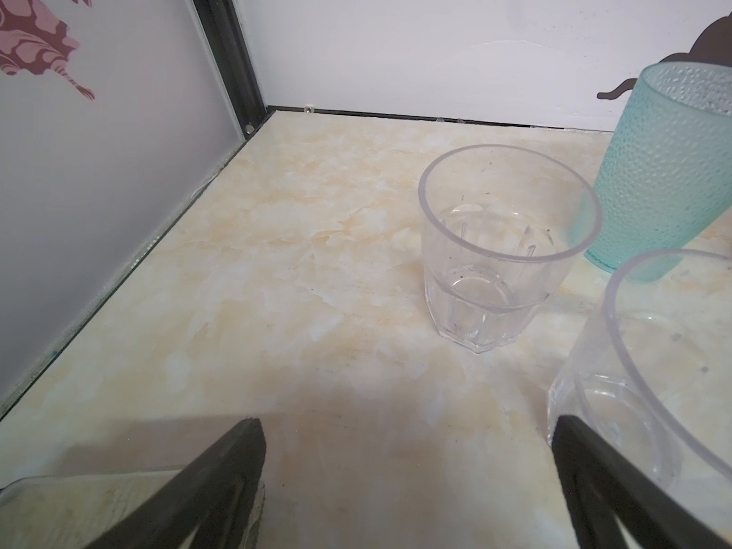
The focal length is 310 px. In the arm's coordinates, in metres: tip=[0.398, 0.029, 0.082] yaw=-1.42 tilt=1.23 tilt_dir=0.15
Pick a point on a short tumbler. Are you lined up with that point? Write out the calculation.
Short tumbler: at (709, 124)
Where the gripper would land if lowered straight down: (403, 488)
Error right in the picture ~ 0.147 m
Error up in the picture ~ 0.114 m
Picture right, in the arm's axes = (cos(yaw), sin(yaw)) = (cos(-1.42), sin(-1.42)) = (0.150, -0.989)
Picture up, in the arm's axes = (-sin(yaw), cos(yaw)) = (0.989, 0.150)
Move = error right * picture right + error up * picture up = 0.147 * (0.150, -0.989) + 0.114 * (0.989, 0.150) = (0.135, -0.128) m
Goal = tip + move = (0.398, 0.029) + (0.135, -0.128) = (0.533, -0.099) m
Length of the move = sqrt(0.135**2 + (-0.128)**2) = 0.186 m
Lined up (within 0.02 m)? 0.186 >= 0.02, so no
